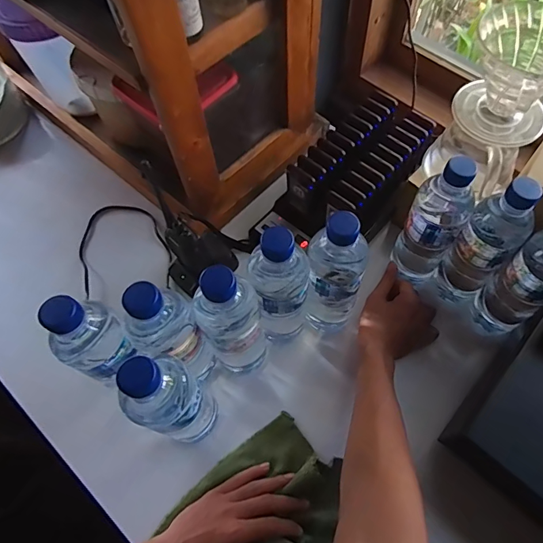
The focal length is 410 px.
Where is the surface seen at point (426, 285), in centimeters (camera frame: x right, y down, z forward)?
(22.7, 2.1, 58.9)

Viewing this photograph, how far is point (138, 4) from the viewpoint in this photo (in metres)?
0.36

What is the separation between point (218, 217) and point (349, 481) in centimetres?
40.4

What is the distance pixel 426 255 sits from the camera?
1.716 ft

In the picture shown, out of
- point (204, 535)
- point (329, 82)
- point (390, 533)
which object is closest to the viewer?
point (390, 533)

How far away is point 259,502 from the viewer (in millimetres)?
457

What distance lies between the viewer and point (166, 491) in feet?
1.62

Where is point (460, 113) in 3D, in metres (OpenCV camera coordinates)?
(0.225, -0.188, 0.481)

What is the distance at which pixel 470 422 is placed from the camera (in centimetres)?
47.8

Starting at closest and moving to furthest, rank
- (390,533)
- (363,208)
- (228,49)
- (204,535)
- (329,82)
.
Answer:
(390,533) < (204,535) < (228,49) < (363,208) < (329,82)

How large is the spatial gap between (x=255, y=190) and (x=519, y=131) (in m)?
0.37

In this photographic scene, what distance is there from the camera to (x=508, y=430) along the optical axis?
18.05 inches

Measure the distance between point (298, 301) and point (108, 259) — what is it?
0.32 metres

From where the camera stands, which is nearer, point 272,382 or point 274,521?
point 274,521

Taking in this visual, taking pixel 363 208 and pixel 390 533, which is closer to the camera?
pixel 390 533

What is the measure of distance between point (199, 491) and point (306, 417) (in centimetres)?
14.9

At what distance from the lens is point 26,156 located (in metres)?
0.75

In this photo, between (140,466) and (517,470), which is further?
(140,466)

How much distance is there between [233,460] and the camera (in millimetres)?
499

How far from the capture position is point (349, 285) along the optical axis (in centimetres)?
44.0

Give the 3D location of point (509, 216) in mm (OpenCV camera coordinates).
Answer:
(252, -59, 422)

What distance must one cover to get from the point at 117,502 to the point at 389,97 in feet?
2.15

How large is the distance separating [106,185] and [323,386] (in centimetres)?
46.1
